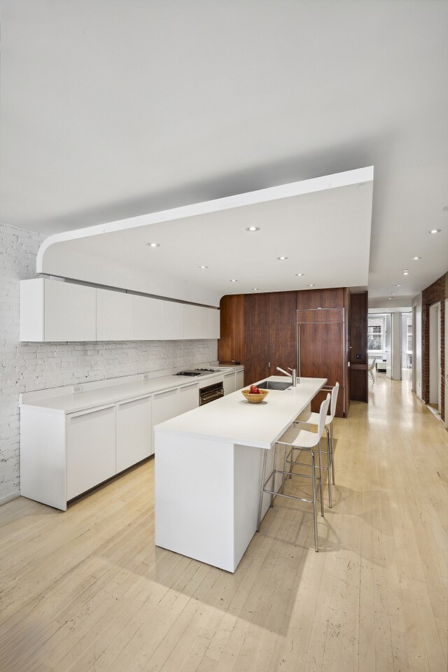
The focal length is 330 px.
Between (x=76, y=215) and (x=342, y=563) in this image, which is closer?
(x=342, y=563)

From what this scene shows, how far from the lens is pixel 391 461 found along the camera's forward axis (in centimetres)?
391

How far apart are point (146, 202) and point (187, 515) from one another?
2295 millimetres

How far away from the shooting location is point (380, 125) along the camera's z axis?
1602 millimetres

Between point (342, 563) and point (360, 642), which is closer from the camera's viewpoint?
point (360, 642)

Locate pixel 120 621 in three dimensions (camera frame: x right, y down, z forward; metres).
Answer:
(-0.55, 1.51, 1.73)

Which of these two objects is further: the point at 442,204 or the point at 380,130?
the point at 442,204

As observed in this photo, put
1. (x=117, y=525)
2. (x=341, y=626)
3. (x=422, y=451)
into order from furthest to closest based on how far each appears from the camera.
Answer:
(x=422, y=451) > (x=117, y=525) > (x=341, y=626)

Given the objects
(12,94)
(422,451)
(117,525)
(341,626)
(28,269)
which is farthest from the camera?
(422,451)

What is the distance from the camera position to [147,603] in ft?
6.04

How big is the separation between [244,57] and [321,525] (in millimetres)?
2984

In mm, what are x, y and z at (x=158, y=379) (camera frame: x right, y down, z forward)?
(-949, 624, 4734)

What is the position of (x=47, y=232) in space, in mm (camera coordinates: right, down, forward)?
(-1745, -1020, 3225)

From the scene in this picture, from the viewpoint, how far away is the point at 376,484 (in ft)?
10.9

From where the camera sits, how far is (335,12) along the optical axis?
3.45 ft

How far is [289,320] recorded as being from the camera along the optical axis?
20.4 feet

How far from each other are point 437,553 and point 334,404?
1277 mm

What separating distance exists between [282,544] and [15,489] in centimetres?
244

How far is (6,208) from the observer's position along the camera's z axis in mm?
2604

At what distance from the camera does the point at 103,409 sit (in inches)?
123

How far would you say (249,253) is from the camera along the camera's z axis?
320 cm

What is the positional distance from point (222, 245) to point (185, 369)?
3133 mm

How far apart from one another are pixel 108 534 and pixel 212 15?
3.02 m
